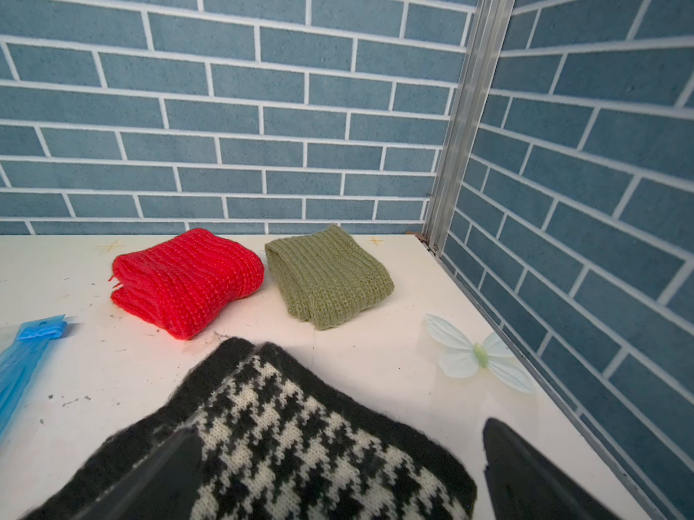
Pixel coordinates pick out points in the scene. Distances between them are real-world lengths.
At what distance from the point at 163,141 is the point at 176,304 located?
25.3cm

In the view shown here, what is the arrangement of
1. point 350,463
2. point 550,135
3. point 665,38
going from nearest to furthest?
point 350,463, point 665,38, point 550,135

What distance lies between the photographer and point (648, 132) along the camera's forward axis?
254 mm

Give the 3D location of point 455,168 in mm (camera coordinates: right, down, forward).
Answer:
(172, -135, 481)

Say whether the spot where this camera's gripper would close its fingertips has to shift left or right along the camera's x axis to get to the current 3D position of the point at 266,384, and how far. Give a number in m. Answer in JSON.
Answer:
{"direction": "left", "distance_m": 0.049}

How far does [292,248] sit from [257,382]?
0.539 ft

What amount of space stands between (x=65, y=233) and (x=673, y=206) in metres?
0.682

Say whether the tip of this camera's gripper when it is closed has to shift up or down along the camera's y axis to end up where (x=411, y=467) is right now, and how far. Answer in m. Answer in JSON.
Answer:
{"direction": "down", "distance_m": 0.049}

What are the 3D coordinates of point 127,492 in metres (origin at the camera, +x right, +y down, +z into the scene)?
(-0.050, 0.049, 0.062)

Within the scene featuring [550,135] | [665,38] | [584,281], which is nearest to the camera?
[665,38]

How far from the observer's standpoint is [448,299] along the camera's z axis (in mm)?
372

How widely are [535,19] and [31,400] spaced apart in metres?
0.595

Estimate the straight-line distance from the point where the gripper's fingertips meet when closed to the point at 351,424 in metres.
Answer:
0.088

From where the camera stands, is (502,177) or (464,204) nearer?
(502,177)

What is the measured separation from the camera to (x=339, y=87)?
40.8 centimetres

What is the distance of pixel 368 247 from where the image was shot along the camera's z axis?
457 mm

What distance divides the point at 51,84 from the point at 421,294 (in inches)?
19.79

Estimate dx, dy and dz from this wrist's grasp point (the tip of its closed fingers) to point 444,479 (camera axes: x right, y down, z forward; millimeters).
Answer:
(56, 54, 60)

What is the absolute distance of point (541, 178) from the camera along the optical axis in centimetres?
35.1

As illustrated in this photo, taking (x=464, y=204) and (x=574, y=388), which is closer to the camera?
(x=574, y=388)

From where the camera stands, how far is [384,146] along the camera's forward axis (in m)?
0.462

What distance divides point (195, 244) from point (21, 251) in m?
0.238

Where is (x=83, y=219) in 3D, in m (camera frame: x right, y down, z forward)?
(-0.382, -0.055, 0.404)

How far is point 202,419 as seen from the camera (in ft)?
0.533

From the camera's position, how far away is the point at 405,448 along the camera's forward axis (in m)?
0.161

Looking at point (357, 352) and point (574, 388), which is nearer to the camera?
point (357, 352)

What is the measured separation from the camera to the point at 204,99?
375 mm
